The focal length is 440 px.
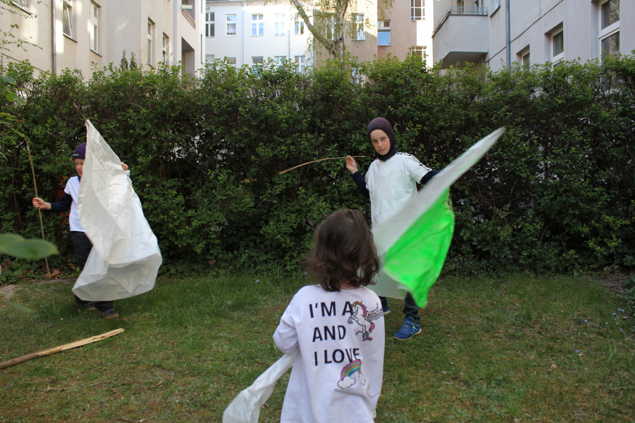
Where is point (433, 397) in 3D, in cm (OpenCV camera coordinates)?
(78, 125, 295)

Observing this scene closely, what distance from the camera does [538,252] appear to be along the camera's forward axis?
560 centimetres

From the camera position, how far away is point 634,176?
215 inches

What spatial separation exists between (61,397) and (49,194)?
4012 mm

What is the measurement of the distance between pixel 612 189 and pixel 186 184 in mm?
5569

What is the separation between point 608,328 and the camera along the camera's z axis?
3.96m

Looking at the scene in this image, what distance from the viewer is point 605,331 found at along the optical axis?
3.91 metres

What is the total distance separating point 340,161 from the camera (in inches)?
220

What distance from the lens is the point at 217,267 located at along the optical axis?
5965 mm

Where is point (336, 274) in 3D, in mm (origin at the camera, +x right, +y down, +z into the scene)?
(79, 263, 1816)

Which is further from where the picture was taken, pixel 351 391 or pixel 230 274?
pixel 230 274

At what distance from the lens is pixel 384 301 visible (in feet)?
12.9

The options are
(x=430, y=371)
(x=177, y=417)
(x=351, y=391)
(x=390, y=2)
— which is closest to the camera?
(x=351, y=391)

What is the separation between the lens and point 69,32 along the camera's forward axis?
1251cm

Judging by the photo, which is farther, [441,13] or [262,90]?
[441,13]

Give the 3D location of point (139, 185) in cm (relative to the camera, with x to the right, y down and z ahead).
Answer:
(-235, -34, 577)

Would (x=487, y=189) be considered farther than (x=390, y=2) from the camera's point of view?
No

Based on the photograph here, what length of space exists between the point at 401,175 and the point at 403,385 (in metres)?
1.63

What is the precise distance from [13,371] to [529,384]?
3.80m

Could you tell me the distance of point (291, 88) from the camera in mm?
5633

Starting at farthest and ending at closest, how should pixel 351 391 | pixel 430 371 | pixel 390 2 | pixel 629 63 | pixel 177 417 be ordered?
pixel 390 2 > pixel 629 63 > pixel 430 371 > pixel 177 417 > pixel 351 391

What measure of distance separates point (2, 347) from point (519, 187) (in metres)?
5.95

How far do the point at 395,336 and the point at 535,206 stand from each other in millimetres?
3121
